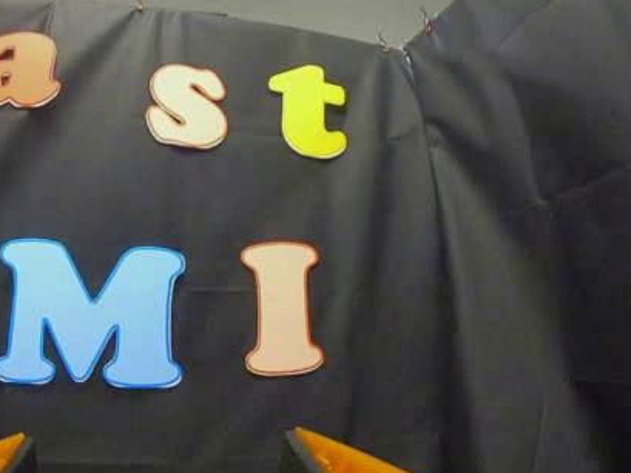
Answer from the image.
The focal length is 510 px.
(1) How far is pixel [489, 336] from where the picture was taken? Reply in plain English.
Solution: Close to 93.9 centimetres.
(2) For pixel [401, 304] and pixel [128, 341], whose distance to the camera is larger? Reply in plain English.
Solution: pixel [401, 304]
(3) please estimate depth for pixel [401, 79]
Reply in plain English.
Solution: 136.1 centimetres, roughly.
(4) What distance separates pixel [53, 96] from the camera? Reply in plain English.
Solution: Approximately 93.3 centimetres.
(5) Looking at this photo, would you say pixel [59, 446] is nearer to the camera than pixel [338, 230]? Reply YES or NO.
Solution: YES.
